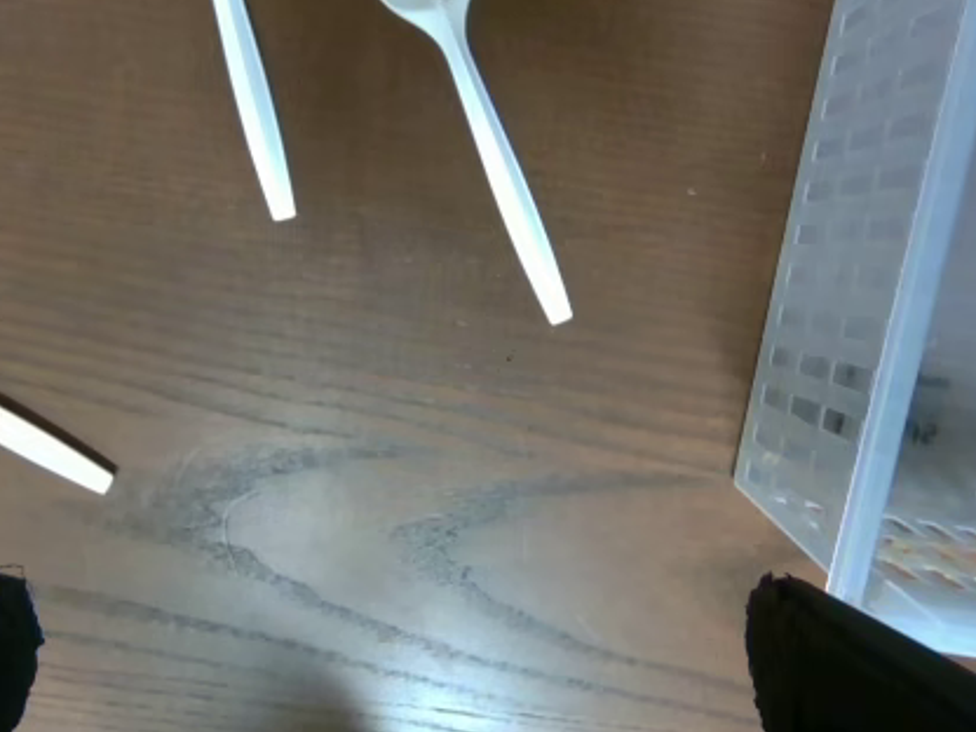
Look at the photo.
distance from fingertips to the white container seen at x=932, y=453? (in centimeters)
Distance is 26.2 centimeters.
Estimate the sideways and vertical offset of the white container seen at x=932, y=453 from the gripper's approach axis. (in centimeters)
The gripper should go 19.6 centimeters to the right and 7.9 centimeters down.
